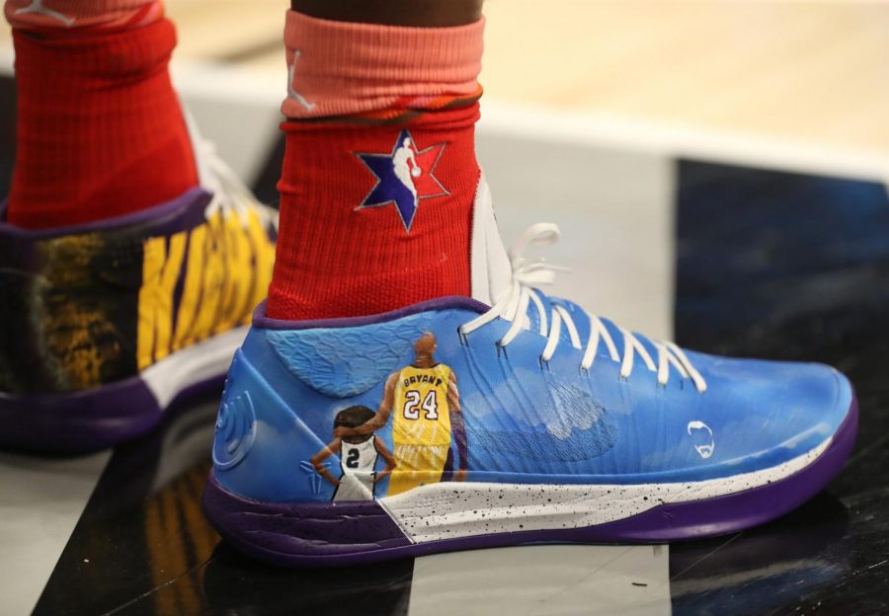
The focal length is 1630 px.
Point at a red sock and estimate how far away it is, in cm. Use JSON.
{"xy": [376, 169], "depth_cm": 81.1}
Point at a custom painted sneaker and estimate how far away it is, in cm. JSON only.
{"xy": [505, 427], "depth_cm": 84.7}
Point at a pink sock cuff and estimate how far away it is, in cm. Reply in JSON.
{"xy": [376, 66], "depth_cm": 78.7}
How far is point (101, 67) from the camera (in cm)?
95.3
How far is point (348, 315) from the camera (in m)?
0.83
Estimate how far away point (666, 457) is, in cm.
86.7
